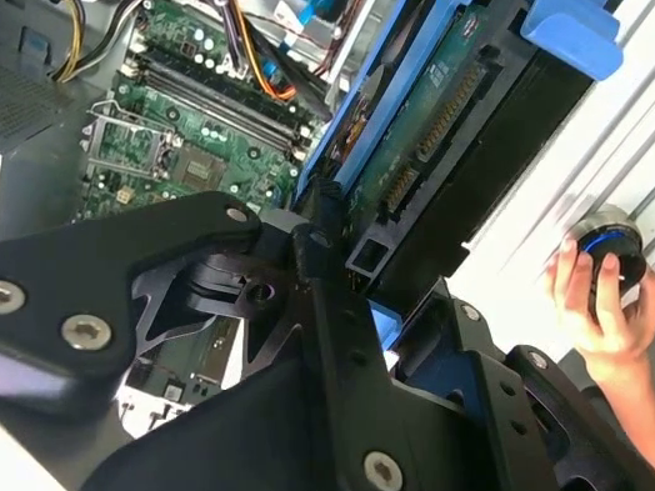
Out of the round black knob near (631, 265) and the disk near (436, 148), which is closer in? disk
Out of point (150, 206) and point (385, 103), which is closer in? point (150, 206)
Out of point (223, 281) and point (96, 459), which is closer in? point (96, 459)
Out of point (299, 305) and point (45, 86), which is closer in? point (299, 305)
